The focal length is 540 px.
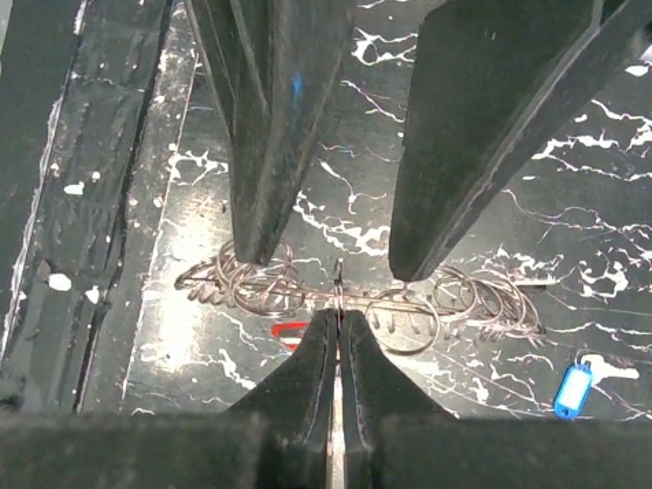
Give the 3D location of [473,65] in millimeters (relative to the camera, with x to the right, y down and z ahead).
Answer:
(35, -43, 128)

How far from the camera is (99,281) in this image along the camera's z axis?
0.44 metres

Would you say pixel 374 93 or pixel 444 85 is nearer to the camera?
pixel 444 85

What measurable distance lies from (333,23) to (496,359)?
404 millimetres

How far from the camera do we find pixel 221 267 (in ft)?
1.45

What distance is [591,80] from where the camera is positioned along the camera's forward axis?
0.363ft

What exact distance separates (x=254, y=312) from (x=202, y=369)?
62 mm

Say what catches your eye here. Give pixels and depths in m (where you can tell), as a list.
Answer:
- blue key [574, 388]: 0.440 m
- keyring [407, 318]

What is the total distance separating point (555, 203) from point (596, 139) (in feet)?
0.22

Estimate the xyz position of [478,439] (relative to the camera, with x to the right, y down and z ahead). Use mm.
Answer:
(9, 12, 32)

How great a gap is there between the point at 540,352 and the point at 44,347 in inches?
16.09

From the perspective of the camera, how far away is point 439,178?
136 millimetres

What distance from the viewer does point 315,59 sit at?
0.09 meters

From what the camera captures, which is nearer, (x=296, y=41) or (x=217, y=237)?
(x=296, y=41)

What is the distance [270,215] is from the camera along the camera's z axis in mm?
115

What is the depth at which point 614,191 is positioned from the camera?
0.45 m

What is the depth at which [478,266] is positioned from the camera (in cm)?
44.5

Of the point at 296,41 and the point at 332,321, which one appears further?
the point at 332,321
